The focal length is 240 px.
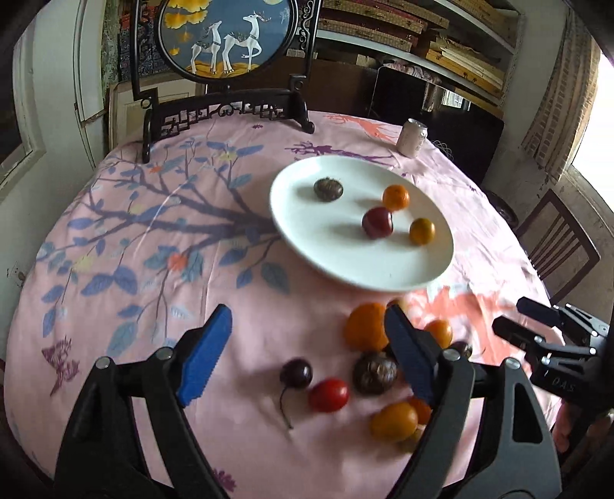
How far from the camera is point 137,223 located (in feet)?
0.85

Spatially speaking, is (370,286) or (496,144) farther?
(496,144)

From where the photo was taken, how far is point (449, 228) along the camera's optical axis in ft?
0.97

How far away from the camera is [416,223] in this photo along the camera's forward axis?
28.8 cm

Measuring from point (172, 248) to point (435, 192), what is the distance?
0.46 meters

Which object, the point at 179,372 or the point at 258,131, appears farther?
the point at 258,131

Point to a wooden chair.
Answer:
(557, 250)

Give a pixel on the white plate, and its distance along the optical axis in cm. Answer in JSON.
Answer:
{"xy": [326, 250], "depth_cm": 26.8}

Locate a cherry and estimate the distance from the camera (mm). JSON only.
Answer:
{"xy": [296, 372], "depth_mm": 157}

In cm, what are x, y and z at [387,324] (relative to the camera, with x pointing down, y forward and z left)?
(4.2, 11.3, -4.2)

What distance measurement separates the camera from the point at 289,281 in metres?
0.24

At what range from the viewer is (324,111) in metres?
1.09

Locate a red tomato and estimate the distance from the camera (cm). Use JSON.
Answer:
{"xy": [329, 394], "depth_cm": 15.0}

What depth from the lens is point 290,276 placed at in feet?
0.80

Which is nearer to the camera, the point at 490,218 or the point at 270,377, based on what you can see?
the point at 270,377

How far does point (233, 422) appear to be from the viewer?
14.0cm

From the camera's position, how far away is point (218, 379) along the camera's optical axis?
0.531 feet

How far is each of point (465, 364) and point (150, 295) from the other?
0.26m

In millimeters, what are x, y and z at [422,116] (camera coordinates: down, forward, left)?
(-733, 1096, -661)

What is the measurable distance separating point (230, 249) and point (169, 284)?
8.0cm

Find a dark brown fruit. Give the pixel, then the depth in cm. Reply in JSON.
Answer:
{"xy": [328, 189], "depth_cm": 31.4}

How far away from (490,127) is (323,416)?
176.3 centimetres
